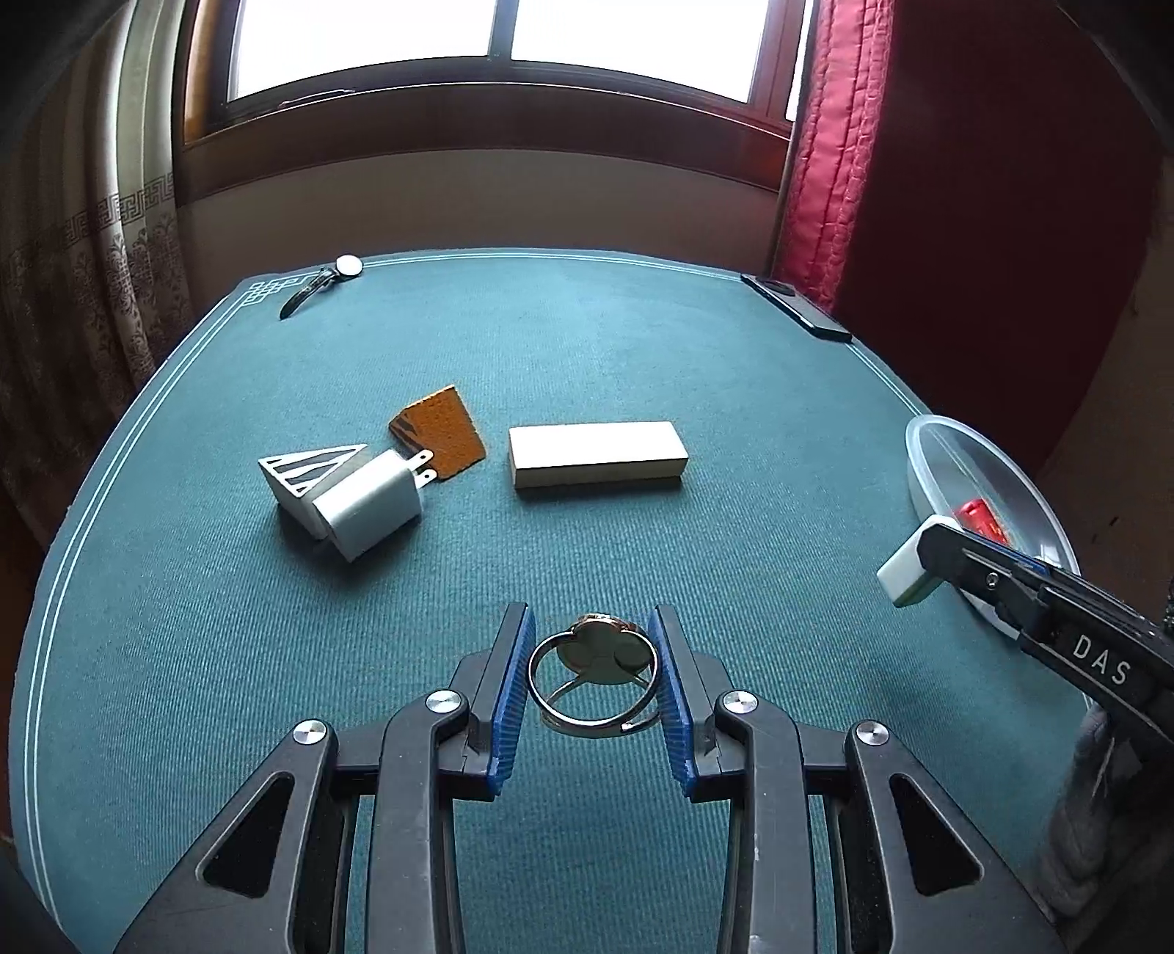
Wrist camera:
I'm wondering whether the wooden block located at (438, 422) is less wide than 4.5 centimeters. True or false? true
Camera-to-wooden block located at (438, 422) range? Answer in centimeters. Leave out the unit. 21.7
